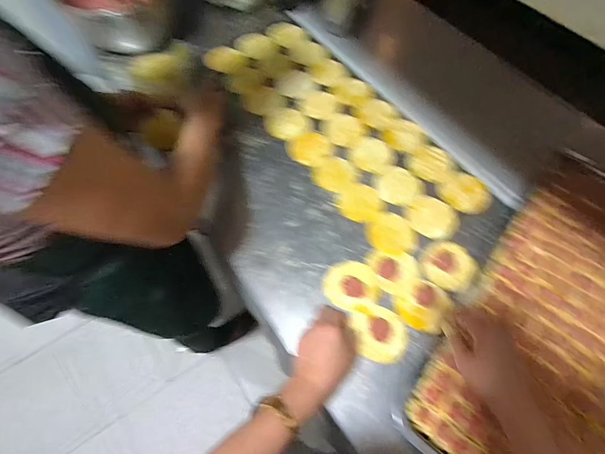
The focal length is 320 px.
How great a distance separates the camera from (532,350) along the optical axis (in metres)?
0.465

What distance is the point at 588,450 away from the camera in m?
0.410

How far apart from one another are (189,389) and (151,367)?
17.0 centimetres

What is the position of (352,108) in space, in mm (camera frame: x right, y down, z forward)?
(109, -260, 709)

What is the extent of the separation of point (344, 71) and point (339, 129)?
0.183 meters

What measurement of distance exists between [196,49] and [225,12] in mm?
170

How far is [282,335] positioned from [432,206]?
351mm

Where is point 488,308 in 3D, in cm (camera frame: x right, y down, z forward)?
(28.4, 12.5, 49.4)

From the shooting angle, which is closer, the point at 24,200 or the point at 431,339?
the point at 24,200

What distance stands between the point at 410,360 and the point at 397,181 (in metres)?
0.321

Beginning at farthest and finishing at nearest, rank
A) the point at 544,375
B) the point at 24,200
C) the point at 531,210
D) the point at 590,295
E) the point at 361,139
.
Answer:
the point at 361,139 → the point at 531,210 → the point at 590,295 → the point at 544,375 → the point at 24,200

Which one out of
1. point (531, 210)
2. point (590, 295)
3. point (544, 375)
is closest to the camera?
point (544, 375)

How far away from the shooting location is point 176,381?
124.5cm

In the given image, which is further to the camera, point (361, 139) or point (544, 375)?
point (361, 139)

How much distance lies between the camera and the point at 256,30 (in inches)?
32.45

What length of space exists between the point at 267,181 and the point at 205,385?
0.992 m

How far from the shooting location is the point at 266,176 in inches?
24.87

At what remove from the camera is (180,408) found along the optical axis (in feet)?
4.054

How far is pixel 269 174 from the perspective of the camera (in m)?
0.634

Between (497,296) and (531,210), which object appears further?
(531,210)

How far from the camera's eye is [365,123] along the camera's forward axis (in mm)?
694

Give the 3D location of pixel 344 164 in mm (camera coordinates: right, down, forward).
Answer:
(85, -125, 645)

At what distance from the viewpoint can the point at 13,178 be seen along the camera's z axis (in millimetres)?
244
